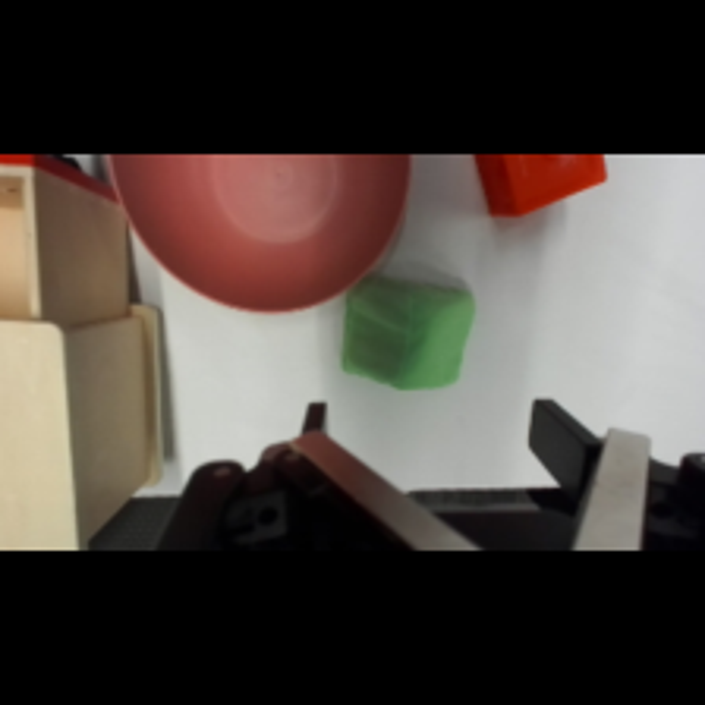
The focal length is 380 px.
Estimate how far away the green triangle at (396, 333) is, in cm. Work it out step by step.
True span ≈ 8.8 cm
Edges: (346, 326), (464, 344)
Span in the image = √((464 − 346)² + (344 − 326)²) = 119 px
Depth = focal length × true span / span in the image = 380 × 8.8 / 119 = 28.1 cm
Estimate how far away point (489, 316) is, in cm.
31.1
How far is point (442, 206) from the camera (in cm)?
28.3
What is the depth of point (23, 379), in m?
0.202
